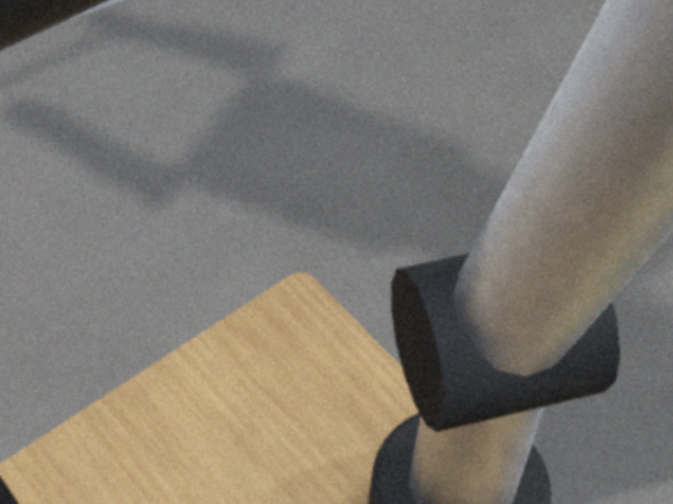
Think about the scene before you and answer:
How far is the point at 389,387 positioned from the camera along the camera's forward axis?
2.455 ft

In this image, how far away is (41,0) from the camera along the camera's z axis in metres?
0.38

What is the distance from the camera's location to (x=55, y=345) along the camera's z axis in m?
0.76

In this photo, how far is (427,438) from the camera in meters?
0.62

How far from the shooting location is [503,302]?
0.48 meters

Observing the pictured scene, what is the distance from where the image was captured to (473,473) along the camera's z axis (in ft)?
2.01

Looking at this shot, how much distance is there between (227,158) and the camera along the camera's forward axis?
0.84 m

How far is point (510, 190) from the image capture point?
44.2 cm
